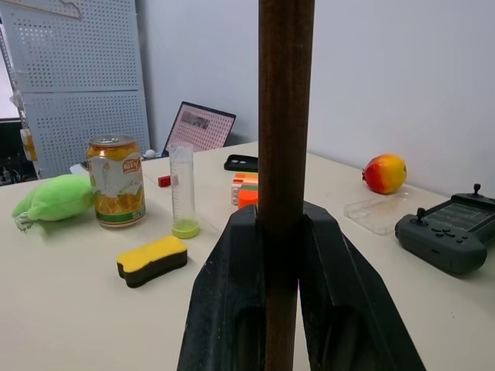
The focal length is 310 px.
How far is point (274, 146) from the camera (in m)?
0.07
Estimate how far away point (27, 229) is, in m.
0.39
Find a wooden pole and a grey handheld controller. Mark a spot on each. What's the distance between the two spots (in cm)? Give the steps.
Wooden pole: at (286, 19), depth: about 6.6 cm
Grey handheld controller: at (447, 235), depth: about 34.2 cm
Difference across the image: about 23.9 cm
Depth difference = 34.2 - 6.6 = 27.6 cm
Distance = sqrt(difference across the image^2 + depth difference^2) = sqrt(23.9^2 + 27.6^2) = 36.5 cm
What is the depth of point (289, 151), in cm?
7.5
